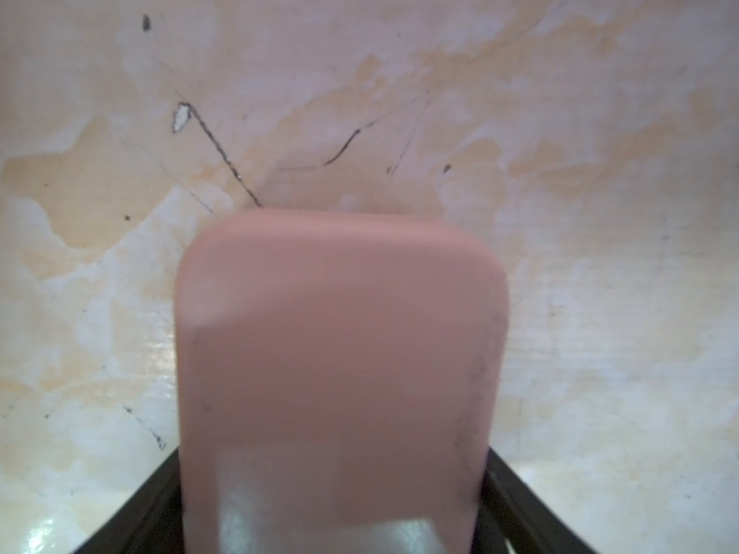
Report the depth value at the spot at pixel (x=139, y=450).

9.1 cm

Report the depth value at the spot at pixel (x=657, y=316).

11.1 cm

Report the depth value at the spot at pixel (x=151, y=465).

9.3 cm

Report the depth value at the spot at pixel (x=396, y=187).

8.8 cm

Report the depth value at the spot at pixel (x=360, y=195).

8.6 cm

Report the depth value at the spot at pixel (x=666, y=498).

12.8 cm

